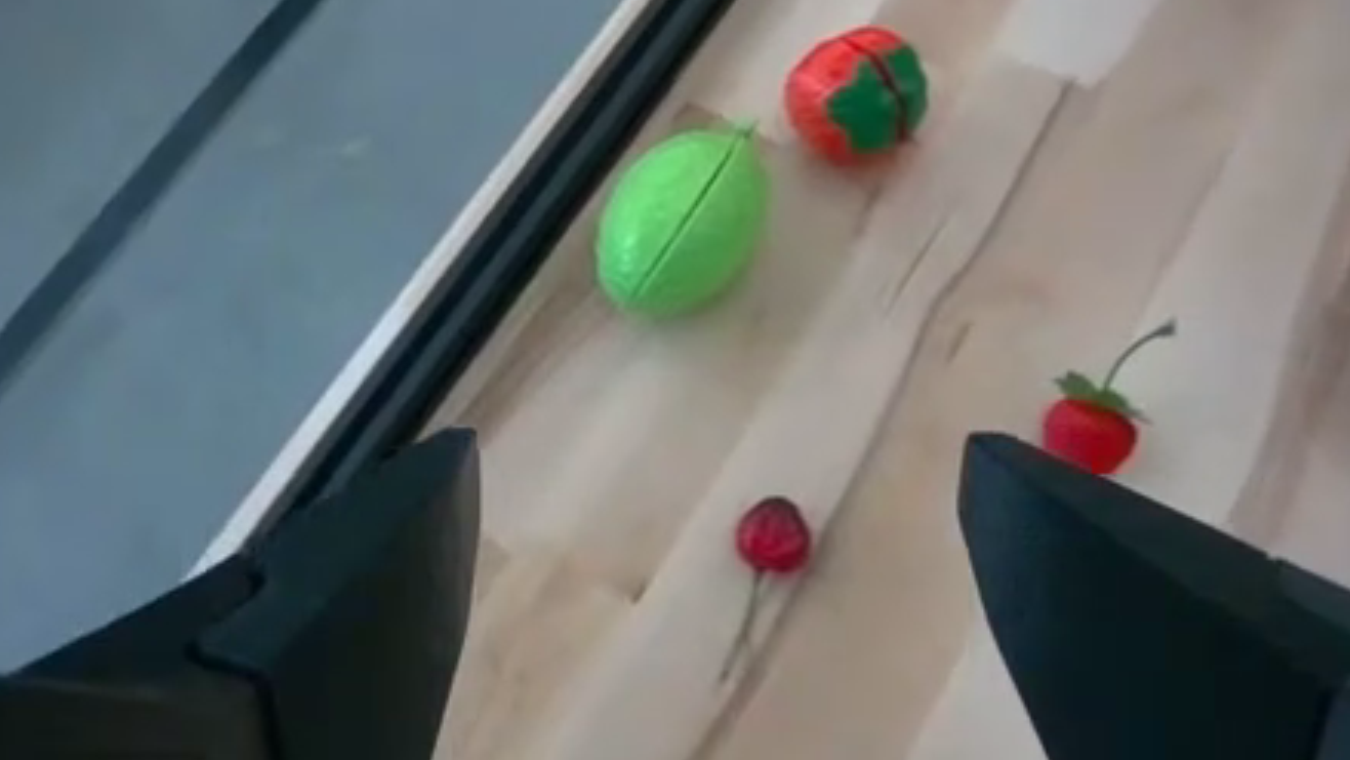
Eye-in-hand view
Using the wrist camera's axes, express the position of the green fruit seen at (681, 223) relative to the small strawberry seen at (1093, 423) as left/right, up/down and forward/back distances.
0.115 meters to the left, 0.059 meters up, 0.032 meters forward
In terms of width, is the green fruit seen at (681, 223) smaller than 0.023 meters? True or false?
false
